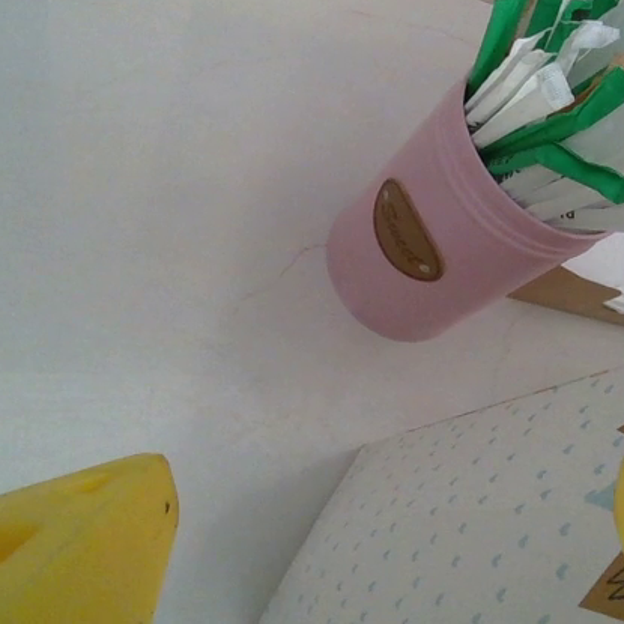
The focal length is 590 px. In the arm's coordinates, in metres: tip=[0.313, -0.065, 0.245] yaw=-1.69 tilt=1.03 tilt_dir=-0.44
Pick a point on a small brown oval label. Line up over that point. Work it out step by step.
Small brown oval label: at (406, 244)
Where the gripper would land: (166, 548)
Error right in the picture ≈ 0.081 m
Error up in the picture ≈ 0.139 m
Picture right, in the arm's axes = (cos(yaw), sin(yaw)) = (cos(-1.69), sin(-1.69)) = (-0.119, -0.993)
Picture up, in the arm's axes = (-sin(yaw), cos(yaw)) = (0.993, -0.119)
Move = error right × picture right + error up × picture up = 0.081 × (-0.119, -0.993) + 0.139 × (0.993, -0.119) = (0.128, -0.097) m
Target = tip + move = (0.313, -0.065) + (0.128, -0.097) = (0.441, -0.162) m
Length of the move = √(0.128² + (-0.097)²) = 0.161 m
Lined up before moving (within 0.02 m)? 0.161 ≥ 0.02, so no
